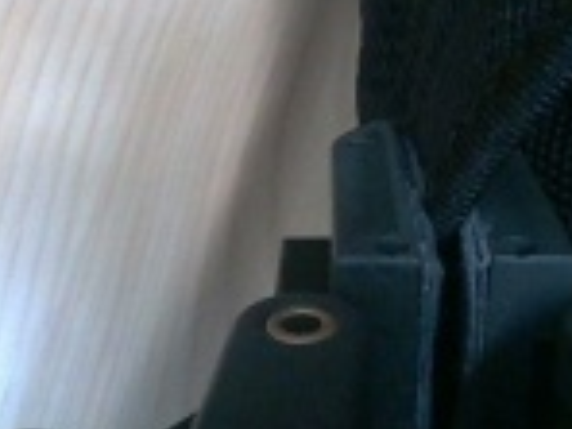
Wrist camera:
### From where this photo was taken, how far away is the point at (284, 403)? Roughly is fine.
7 cm

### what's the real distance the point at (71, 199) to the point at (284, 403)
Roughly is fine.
13 cm

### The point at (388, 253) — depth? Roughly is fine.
8 cm

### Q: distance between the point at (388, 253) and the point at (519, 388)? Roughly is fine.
2 cm

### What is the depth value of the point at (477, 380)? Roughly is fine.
8 cm

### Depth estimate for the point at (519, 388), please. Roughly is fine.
8 cm

